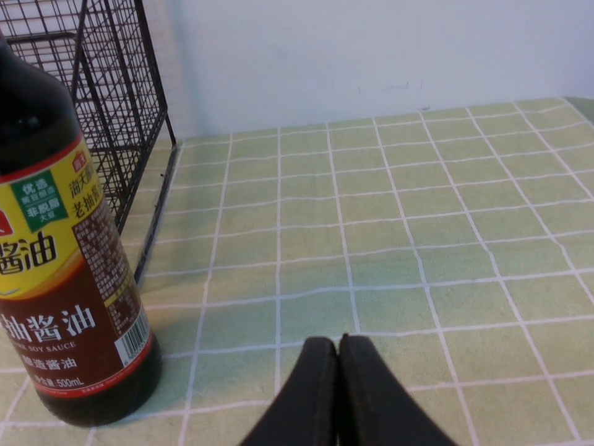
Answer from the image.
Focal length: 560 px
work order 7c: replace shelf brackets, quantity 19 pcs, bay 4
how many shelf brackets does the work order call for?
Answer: it calls for 19 pcs.
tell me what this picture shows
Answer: a dark bottle with a yellow and red label stands on a pale green checked surface near some black wire mesh, with a gripper poking in from the bottom.
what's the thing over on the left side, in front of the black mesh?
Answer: it's a bottle of soy sauce.
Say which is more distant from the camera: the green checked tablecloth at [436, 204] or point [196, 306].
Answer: the green checked tablecloth at [436, 204]
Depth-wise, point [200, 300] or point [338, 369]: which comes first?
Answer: point [338, 369]
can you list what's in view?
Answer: there's a soy sauce bottle, a black wire mesh object, a checked surface, a pale wall and the dark gripper tips.
